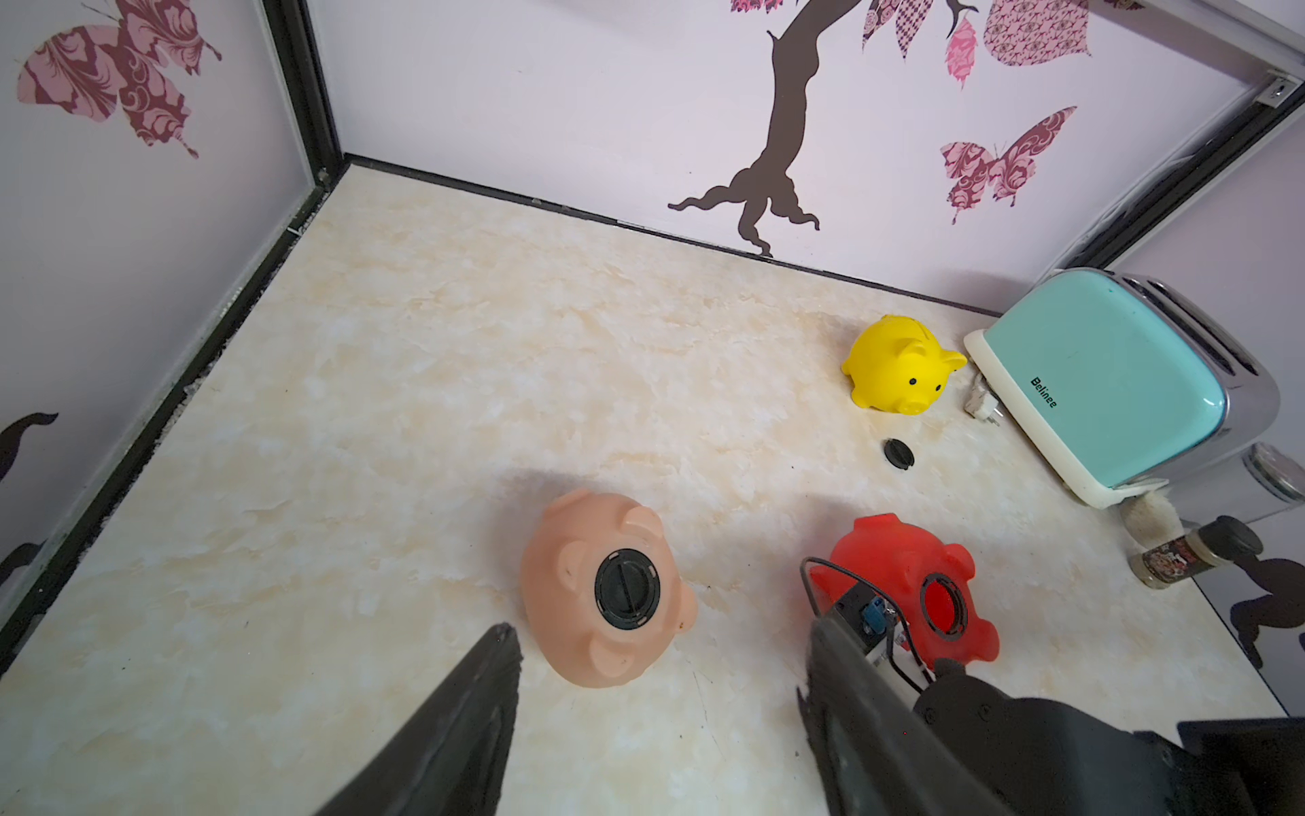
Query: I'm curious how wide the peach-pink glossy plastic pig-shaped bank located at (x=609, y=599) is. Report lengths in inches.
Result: 3.8 in
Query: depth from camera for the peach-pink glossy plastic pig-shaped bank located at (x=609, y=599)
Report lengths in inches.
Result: 10.9 in
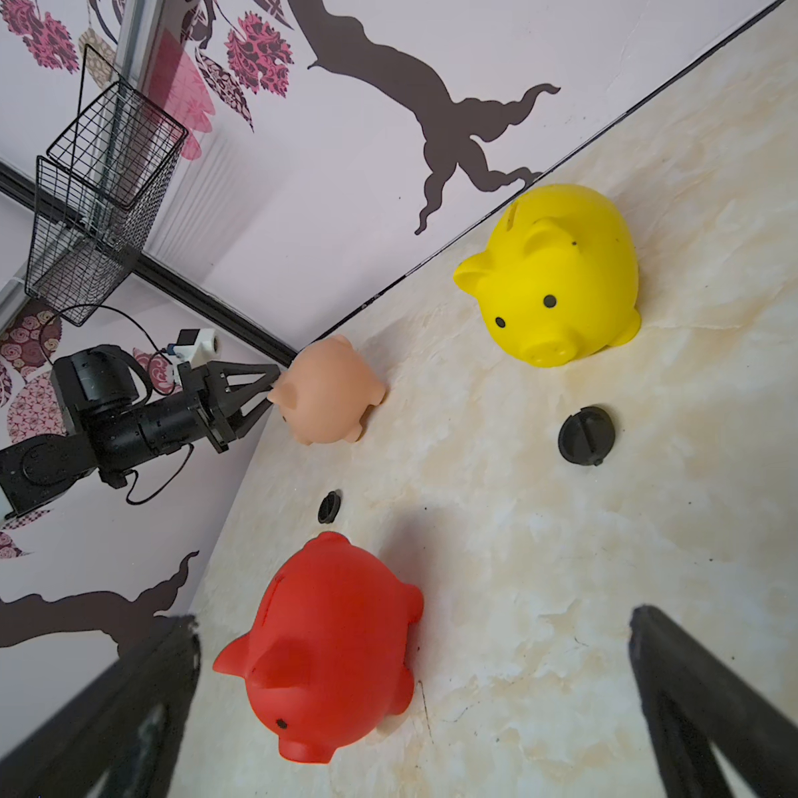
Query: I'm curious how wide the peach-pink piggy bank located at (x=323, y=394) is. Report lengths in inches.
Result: 4.3 in
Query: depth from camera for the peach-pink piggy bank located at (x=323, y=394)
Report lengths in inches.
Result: 19.8 in
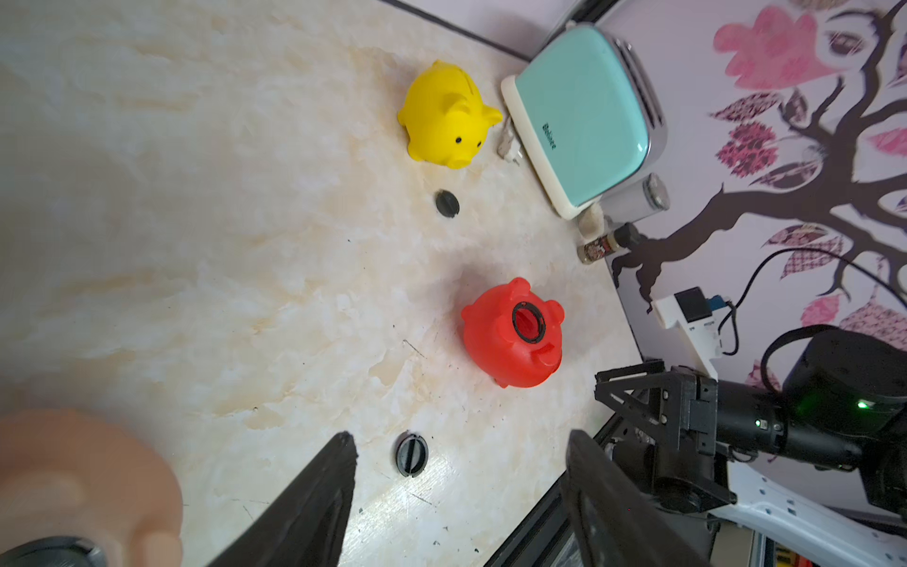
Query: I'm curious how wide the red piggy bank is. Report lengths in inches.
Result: 4.4 in
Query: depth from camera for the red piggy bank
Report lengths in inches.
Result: 12.8 in
